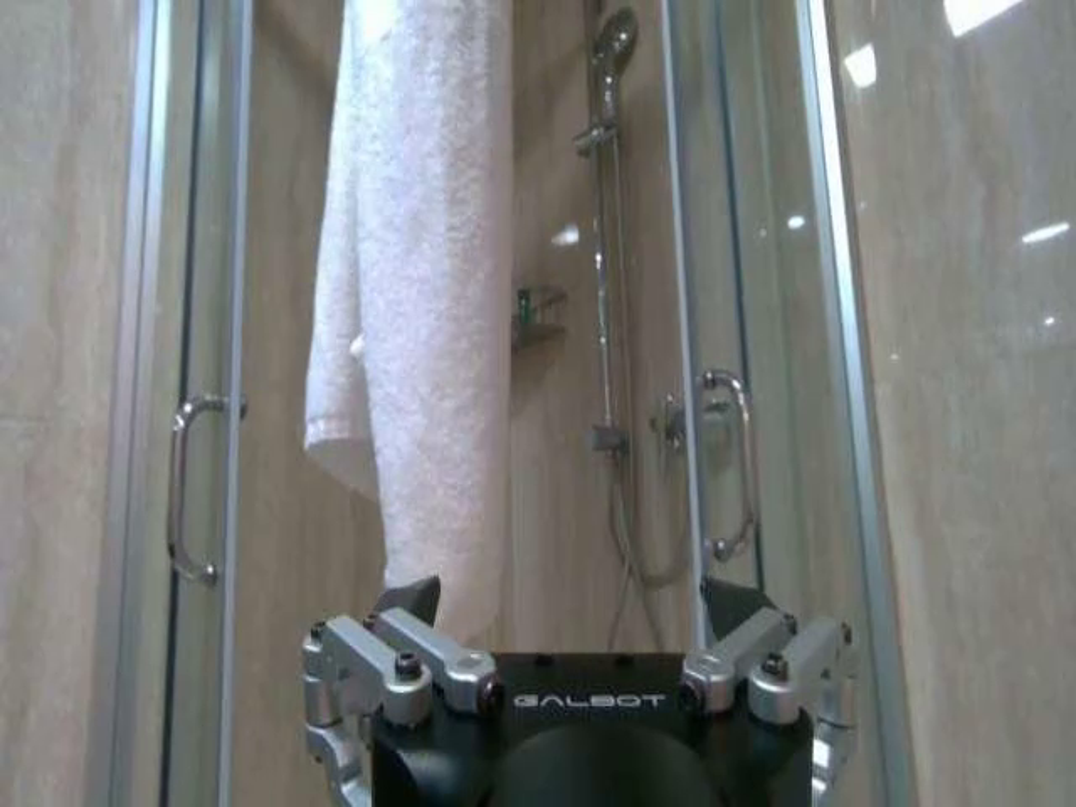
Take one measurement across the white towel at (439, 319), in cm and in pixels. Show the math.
Actual size ≈ 10.7 cm
Opposite edges: (362, 320), (509, 319)
Apparent size = √((509 − 362)² + (320 − 319)²) = 147 px
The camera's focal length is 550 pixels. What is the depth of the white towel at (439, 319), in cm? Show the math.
Depth = focal length × actual size ÷ apparent size = 550 × 10.7 ÷ 147 = 40.0 cm
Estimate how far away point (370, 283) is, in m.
0.403
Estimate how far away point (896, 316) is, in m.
0.771
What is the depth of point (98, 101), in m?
0.904
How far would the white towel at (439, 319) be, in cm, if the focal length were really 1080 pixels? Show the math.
Depth = focal length × actual size ÷ apparent size = 1080 × 10.7 ÷ 147 = 78.6 cm
